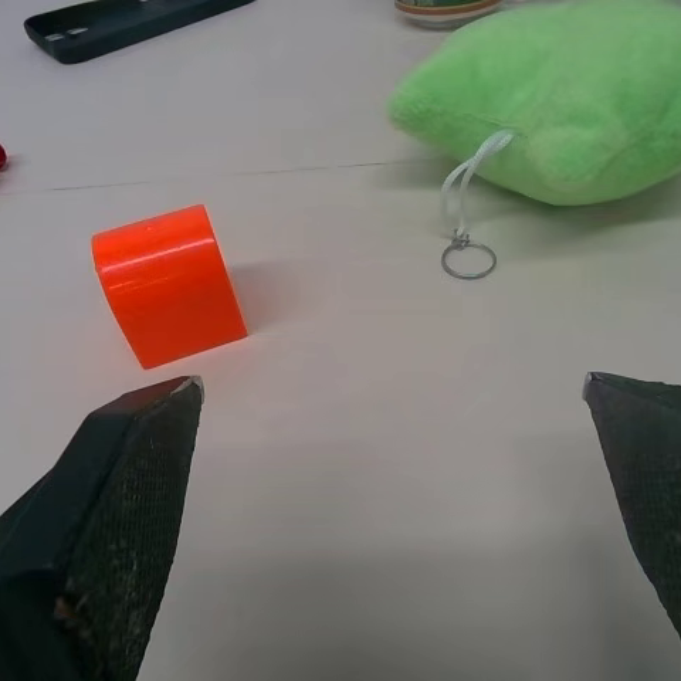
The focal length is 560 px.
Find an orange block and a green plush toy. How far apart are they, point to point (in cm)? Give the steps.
Orange block: pixel (168, 284), depth ≈ 15.4 cm
Green plush toy: pixel (589, 100), depth ≈ 15.9 cm
Offset in the image plane ≈ 13.0 cm
Depth offset = 15.9 − 15.4 = 0.5 cm
Straight-line distance = √(offset in the image plane² + depth offset²) = √(13.0² + 0.5²) = 13.0 cm
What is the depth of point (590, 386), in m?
0.100
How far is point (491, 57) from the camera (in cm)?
18.4
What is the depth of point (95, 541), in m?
0.062
